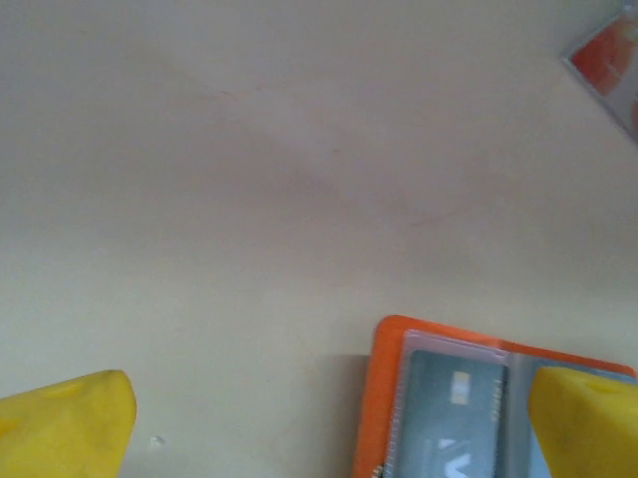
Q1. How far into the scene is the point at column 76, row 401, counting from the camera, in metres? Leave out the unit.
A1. 0.076

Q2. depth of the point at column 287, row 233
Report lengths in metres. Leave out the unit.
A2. 0.164

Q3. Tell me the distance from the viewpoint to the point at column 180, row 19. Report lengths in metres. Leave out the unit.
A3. 0.170

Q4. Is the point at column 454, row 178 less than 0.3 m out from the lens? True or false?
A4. true

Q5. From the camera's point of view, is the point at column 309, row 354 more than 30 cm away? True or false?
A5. false

